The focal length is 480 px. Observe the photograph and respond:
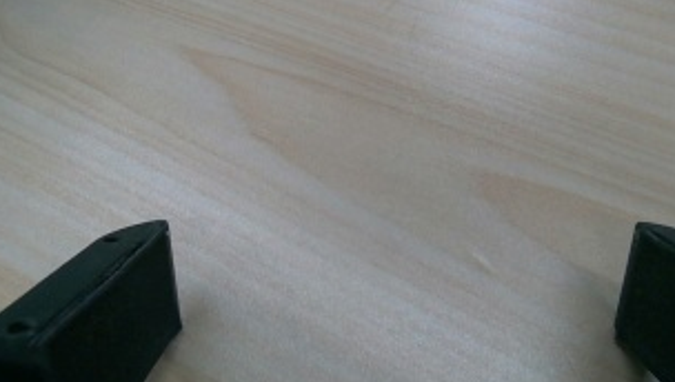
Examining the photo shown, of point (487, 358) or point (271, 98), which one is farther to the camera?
point (271, 98)

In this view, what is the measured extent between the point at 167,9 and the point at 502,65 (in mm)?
97

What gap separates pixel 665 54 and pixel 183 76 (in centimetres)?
13.2

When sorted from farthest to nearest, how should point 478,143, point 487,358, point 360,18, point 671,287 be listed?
point 360,18
point 478,143
point 487,358
point 671,287

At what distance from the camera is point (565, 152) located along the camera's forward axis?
11.6cm

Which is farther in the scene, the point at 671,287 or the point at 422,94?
the point at 422,94

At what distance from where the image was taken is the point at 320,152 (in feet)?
0.389

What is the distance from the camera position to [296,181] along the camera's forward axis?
0.376 ft

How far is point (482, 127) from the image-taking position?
121 mm

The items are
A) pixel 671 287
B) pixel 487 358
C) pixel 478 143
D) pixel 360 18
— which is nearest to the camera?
pixel 671 287

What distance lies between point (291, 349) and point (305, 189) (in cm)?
3.7

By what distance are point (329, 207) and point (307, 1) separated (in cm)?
6.9

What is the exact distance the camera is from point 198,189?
0.374 ft

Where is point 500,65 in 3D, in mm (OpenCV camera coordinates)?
(44, -34, 130)

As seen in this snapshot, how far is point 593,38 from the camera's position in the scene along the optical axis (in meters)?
0.134

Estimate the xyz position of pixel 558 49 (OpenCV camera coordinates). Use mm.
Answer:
(61, -39, 133)

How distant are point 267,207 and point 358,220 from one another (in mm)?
21

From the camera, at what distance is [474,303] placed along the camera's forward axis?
0.325ft

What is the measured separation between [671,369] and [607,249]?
0.036 metres

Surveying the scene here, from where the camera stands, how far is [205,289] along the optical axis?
0.335 ft

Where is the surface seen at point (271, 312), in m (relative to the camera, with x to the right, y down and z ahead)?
(-0.013, 0.025, 0.100)

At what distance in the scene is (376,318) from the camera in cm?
9.8
